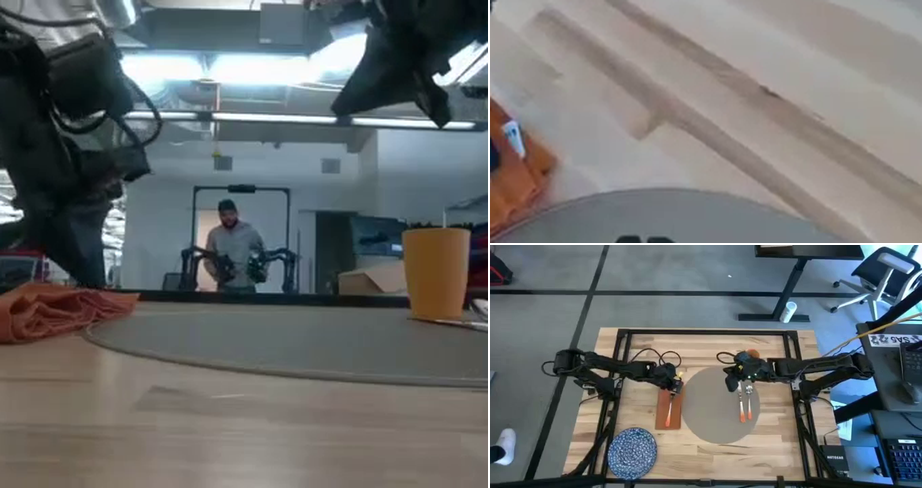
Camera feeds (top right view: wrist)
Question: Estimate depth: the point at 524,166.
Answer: about 36.4 centimetres

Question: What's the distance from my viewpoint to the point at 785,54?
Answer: about 40.6 centimetres

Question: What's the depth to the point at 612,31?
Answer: about 45.3 centimetres

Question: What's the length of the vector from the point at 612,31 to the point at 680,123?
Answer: about 11.8 centimetres

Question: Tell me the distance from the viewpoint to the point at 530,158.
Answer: about 37.4 centimetres

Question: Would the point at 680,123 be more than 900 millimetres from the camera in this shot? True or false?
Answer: false

